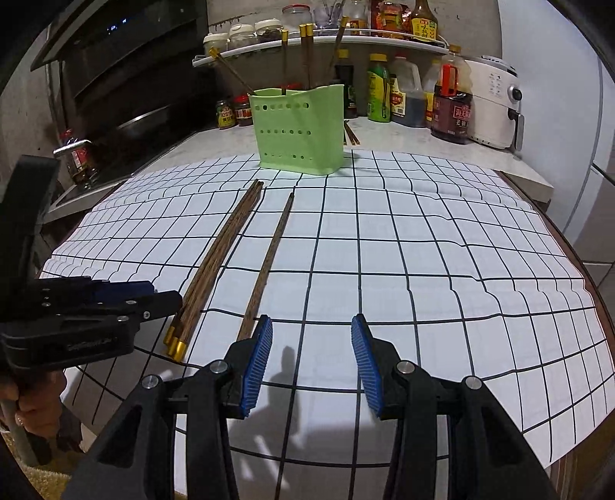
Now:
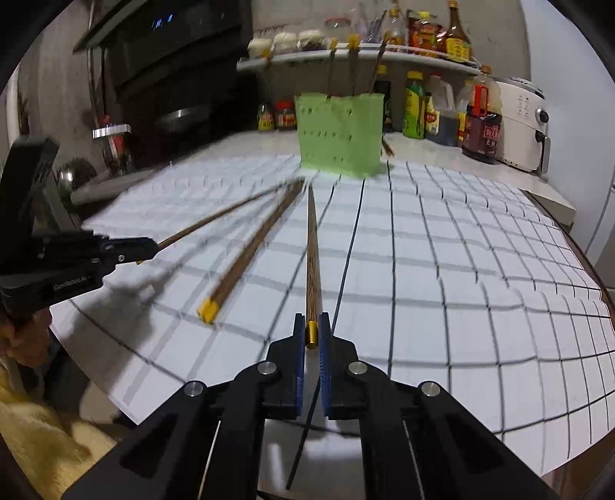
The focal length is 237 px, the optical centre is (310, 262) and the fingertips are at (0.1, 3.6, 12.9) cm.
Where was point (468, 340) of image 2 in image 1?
[441, 360]
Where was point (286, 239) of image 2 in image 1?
[246, 257]
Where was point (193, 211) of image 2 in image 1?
[154, 231]
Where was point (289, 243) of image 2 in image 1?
[248, 262]
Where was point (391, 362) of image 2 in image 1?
[359, 390]
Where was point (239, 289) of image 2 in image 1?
[201, 318]
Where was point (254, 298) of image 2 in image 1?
[217, 326]
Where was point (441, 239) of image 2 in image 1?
[411, 242]
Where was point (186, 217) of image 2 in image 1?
[147, 238]
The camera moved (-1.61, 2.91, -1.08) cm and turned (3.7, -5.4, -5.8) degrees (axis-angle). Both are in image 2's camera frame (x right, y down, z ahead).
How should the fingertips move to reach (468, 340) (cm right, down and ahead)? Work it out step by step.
Match in image 1: (441, 360)
Lens distortion: too large to triangulate
Depth by eye ≈ 13.1 cm
Right of the camera ≈ 10.9 cm
Down from the camera ≈ 5.4 cm
From the fingertips = (right, down, depth) − fingertips = (10.9, 5.4, 13.1) − (0.1, 3.6, 12.9) = (10.8, 1.8, 0.2) cm
Would closing now pinch that exact spot? no
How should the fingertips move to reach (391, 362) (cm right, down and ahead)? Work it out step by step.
Match in image 1: (359, 390)
Lens distortion: too large to triangulate
Depth by eye ≈ 13.1 cm
Right of the camera ≈ 4.9 cm
Down from the camera ≈ 6.2 cm
From the fingertips = (right, down, depth) − fingertips = (4.9, 6.2, 13.1) − (0.1, 3.6, 12.9) = (4.8, 2.6, 0.2) cm
Would closing now pinch that exact spot? no
